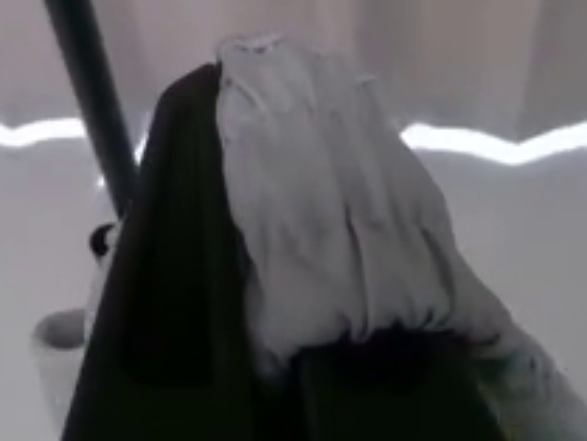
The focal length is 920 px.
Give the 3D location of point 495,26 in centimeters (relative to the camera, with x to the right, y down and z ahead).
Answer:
(28.2, -27.6, 131.6)

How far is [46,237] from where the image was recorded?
1.477m

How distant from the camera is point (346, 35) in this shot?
1282 millimetres

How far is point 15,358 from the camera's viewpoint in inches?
53.54

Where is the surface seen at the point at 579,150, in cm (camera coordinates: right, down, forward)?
(44.1, -11.4, 149.5)

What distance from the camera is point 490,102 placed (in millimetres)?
1449

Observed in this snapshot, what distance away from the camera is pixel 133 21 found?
4.462ft

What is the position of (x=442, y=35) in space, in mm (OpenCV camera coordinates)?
(213, -272, 1348)

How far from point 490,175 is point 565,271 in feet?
0.625

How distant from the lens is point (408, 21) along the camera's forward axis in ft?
4.294

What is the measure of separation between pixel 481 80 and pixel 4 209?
0.805 metres

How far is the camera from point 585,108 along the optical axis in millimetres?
1451

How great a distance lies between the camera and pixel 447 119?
4.884ft

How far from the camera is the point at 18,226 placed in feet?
4.890
